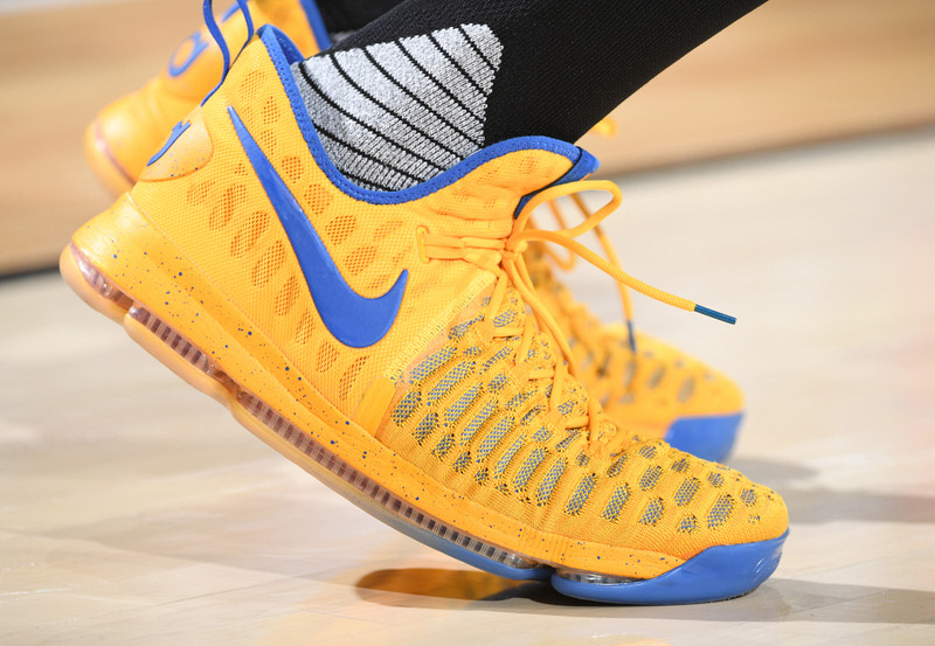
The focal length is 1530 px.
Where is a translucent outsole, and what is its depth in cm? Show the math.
Location: (418, 519)
Endpoints: (62, 268), (752, 589)
Apparent size = √((752 - 62)² + (589 - 268)²) = 761 px
True size ≈ 31.2 cm
Depth = focal length × true size / apparent size = 1530 × 31.2 / 761 = 62.7 cm
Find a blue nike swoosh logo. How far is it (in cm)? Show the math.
Location: (319, 263)
Endpoints: (228, 106), (378, 340)
Apparent size = √((378 - 228)² + (340 - 106)²) = 278 px
True size ≈ 11.3 cm
Depth = focal length × true size / apparent size = 1530 × 11.3 / 278 = 62.2 cm
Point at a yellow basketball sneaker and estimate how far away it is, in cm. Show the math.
Location: (411, 347)
Endpoints: (149, 166), (750, 587)
Apparent size = √((750 - 149)² + (587 - 166)²) = 734 px
True size ≈ 30.1 cm
Depth = focal length × true size / apparent size = 1530 × 30.1 / 734 = 62.7 cm
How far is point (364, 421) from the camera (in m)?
0.627
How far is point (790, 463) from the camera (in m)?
0.793
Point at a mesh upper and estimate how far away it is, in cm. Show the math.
Location: (435, 335)
Endpoints: (182, 134), (706, 546)
Apparent size = √((706 - 182)² + (546 - 134)²) = 667 px
True size ≈ 27.3 cm
Depth = focal length × true size / apparent size = 1530 × 27.3 / 667 = 62.6 cm
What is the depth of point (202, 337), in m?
0.626
